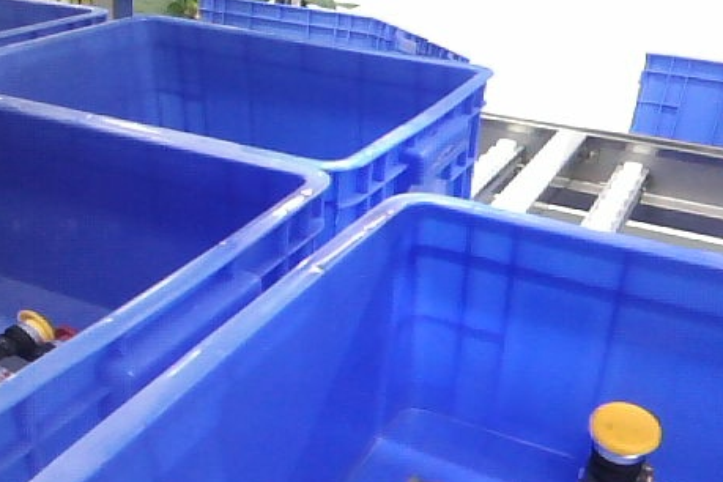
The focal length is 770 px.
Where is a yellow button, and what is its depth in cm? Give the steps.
Location: (624, 427)
Edges: (589, 429), (660, 429)
Size in pixels = 660 - 589 = 71 px
True size: about 3.8 cm
Depth = focal length * true size / size in pixels = 770 * 3.8 / 71 = 41.2 cm
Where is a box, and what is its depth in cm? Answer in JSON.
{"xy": [396, 100], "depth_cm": 79.2}
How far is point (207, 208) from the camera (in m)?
0.537
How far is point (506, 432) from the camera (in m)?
0.527
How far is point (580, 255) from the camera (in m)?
0.443
